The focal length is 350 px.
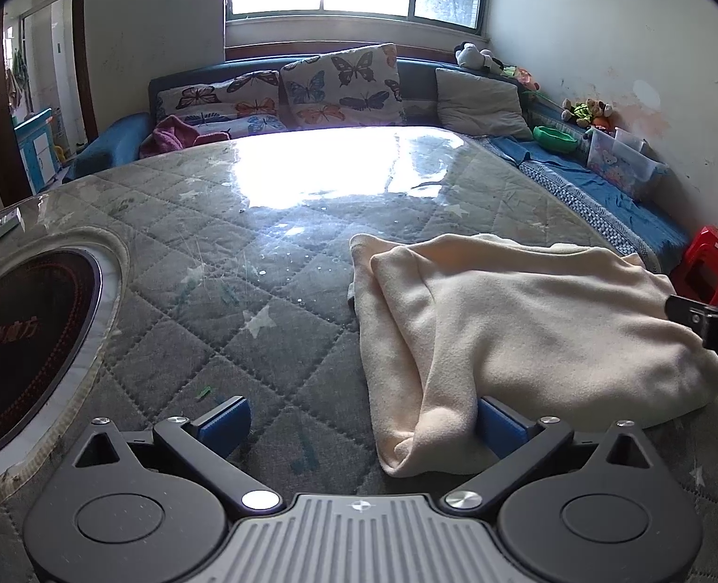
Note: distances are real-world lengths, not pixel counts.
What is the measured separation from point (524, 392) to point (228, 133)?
1.485 m

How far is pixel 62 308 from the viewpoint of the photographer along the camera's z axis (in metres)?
0.201

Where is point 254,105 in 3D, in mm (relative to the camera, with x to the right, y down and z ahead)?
(-490, -887, 1422)

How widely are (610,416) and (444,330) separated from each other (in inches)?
3.79

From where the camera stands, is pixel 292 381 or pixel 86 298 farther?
pixel 86 298

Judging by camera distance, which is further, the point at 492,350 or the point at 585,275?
the point at 585,275

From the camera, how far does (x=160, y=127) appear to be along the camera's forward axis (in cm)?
117.1

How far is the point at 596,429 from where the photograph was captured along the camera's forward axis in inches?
4.95

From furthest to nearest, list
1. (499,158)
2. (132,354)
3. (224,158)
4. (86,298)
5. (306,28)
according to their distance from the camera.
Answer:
(306,28) → (499,158) → (224,158) → (86,298) → (132,354)

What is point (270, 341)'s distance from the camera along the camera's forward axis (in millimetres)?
186

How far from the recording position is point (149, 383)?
0.159m

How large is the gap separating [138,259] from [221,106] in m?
1.465

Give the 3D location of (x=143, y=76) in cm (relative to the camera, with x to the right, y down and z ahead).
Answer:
(-110.5, -113.8, 127.2)

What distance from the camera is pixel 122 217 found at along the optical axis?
0.296 metres

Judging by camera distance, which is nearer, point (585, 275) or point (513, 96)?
point (585, 275)

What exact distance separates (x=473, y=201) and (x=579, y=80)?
7.184ft

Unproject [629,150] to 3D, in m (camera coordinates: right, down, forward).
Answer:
(1.337, -0.734, 1.227)

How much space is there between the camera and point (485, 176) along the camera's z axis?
15.94 inches

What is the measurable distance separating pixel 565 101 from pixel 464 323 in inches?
90.65

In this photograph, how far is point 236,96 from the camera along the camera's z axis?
4.500ft

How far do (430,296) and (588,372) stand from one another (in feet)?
0.301

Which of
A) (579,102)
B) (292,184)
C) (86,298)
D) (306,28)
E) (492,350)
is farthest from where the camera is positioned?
(306,28)

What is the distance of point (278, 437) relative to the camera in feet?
0.469
